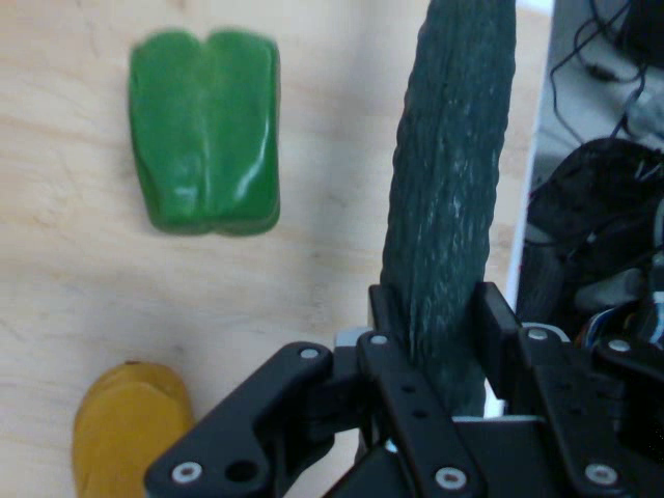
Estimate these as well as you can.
Operator: Of the small yellow-orange fruit located at (129, 432) and the surface at (64, 372), which has the smaller depth?
Options: the surface at (64, 372) | the small yellow-orange fruit located at (129, 432)
Robot: the small yellow-orange fruit located at (129, 432)
Operator: distance from camera to the surface at (199, 414)?
Options: 19.4 centimetres | 28.8 centimetres
Robot: 28.8 centimetres
Operator: Tell me if the surface at (60, 18) is farther away than the surface at (236, 469).
Options: Yes | No
Robot: Yes
